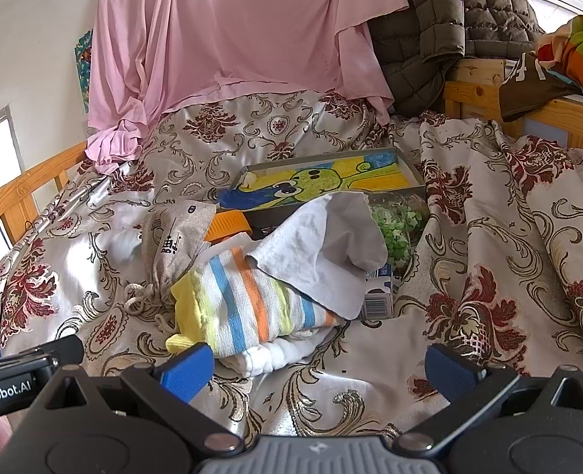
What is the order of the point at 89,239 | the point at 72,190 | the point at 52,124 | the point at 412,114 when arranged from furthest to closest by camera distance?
the point at 52,124 > the point at 412,114 > the point at 72,190 > the point at 89,239

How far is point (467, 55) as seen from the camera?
698mm

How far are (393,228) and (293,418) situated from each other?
249 mm

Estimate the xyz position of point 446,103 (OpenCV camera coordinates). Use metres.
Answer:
(0.421, -0.382, 0.799)

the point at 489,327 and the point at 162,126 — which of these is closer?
the point at 489,327

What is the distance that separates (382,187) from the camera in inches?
23.53

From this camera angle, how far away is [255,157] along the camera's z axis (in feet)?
2.543

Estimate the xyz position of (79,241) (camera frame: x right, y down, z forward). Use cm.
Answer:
(-31.7, 0.0, 41.9)

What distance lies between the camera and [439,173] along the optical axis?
0.524 meters

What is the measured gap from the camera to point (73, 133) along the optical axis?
121.1 cm

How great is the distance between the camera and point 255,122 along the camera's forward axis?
0.844 m

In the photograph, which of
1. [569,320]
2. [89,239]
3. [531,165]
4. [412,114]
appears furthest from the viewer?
[412,114]

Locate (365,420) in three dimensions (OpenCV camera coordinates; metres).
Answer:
(0.054, 0.136, 0.215)

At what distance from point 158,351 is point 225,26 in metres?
1.157

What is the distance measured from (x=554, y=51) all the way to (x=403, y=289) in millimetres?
538

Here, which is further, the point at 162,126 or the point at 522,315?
the point at 162,126

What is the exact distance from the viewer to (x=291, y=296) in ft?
0.945

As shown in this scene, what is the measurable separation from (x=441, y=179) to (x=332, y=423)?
44.6 cm

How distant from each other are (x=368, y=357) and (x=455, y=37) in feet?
2.542

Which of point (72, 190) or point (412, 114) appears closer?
point (72, 190)

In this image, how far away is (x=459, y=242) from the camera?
1.309ft

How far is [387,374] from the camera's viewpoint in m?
0.260

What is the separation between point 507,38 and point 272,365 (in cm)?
100.9
